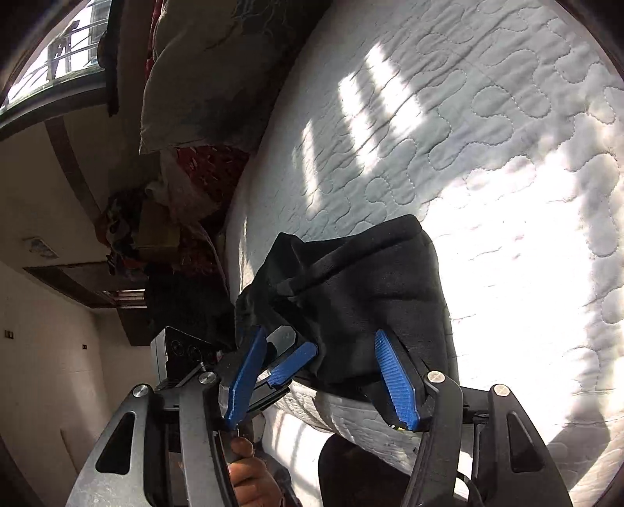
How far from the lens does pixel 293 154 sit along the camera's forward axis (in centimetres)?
25.2

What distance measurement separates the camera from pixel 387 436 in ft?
0.51

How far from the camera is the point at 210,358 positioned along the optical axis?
0.24 m

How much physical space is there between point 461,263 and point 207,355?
26.1 cm

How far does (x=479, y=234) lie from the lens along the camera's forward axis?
0.310ft

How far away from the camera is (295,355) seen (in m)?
0.16

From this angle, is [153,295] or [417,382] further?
[153,295]

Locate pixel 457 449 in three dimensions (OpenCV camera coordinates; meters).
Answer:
(0.036, 0.047, 0.041)

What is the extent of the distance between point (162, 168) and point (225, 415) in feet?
2.74

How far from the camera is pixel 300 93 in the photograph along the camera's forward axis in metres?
0.24

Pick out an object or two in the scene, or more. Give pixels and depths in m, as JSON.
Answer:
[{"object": "bed", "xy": [488, 129], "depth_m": 0.078}]

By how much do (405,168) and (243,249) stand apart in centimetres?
44.2

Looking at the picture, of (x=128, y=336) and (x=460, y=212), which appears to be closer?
(x=460, y=212)

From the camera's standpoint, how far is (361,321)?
0.13 meters

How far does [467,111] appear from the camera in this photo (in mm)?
84

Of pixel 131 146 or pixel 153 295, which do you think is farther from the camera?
pixel 153 295

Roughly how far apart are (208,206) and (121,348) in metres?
3.58

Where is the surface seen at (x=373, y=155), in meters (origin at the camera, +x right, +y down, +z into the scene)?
(0.037, -0.076, 0.148)
